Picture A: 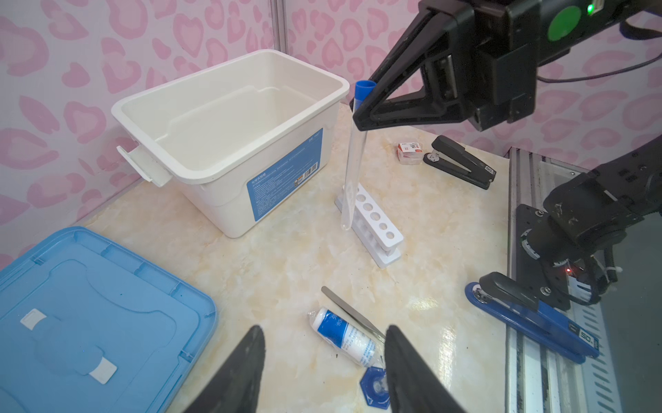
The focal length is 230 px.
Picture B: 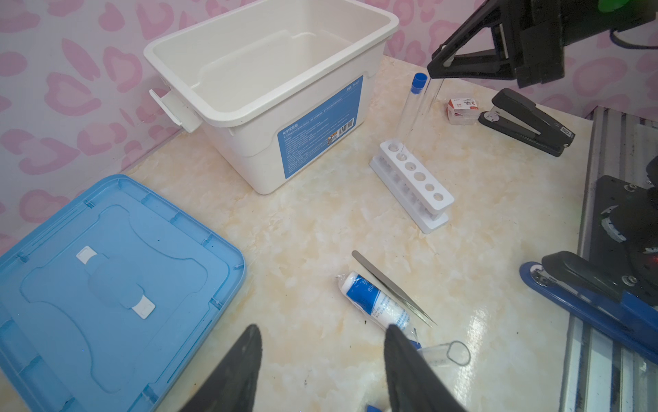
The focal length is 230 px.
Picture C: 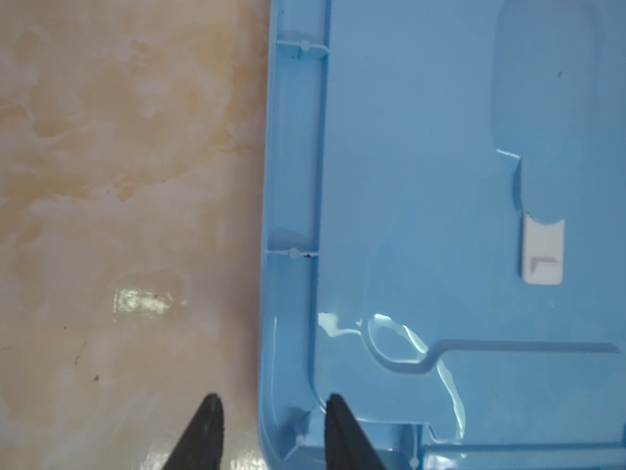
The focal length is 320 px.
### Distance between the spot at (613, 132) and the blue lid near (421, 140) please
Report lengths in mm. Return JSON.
{"answer_mm": 91}

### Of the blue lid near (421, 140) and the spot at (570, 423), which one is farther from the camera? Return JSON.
{"answer": "spot at (570, 423)"}

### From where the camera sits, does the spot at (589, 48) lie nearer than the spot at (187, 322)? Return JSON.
{"answer": false}

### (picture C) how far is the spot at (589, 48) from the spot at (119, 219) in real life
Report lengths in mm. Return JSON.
{"answer_mm": 213}

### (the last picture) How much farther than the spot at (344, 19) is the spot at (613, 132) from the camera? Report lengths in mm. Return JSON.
{"answer_mm": 31}

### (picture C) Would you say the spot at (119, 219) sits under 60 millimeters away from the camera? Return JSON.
{"answer": false}

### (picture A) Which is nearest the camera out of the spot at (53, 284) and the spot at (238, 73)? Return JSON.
{"answer": "spot at (53, 284)"}

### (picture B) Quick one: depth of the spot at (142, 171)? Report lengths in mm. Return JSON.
{"answer_mm": 440}

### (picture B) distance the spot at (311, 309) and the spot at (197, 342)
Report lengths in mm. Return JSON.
{"answer_mm": 141}

